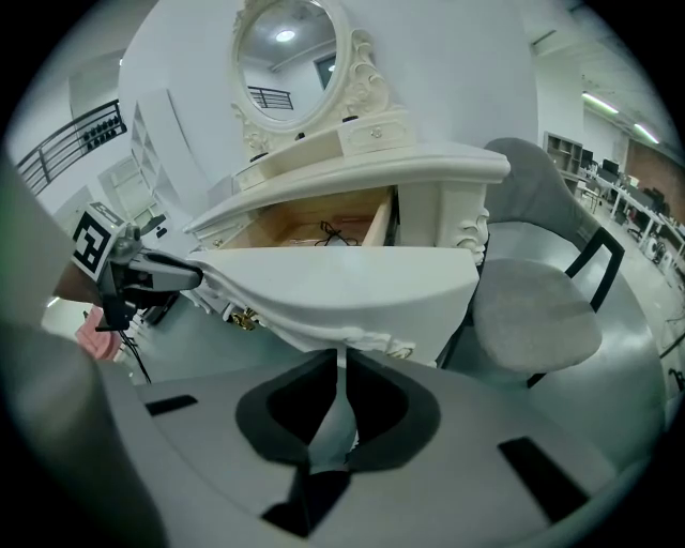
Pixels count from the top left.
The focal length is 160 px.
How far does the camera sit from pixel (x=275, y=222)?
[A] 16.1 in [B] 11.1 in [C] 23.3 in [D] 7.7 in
[A]

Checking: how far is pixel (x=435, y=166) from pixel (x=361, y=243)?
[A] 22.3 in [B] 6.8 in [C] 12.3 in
[B]

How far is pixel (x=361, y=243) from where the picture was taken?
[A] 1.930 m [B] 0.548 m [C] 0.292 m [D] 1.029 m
[C]

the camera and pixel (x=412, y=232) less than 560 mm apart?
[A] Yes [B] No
[A]

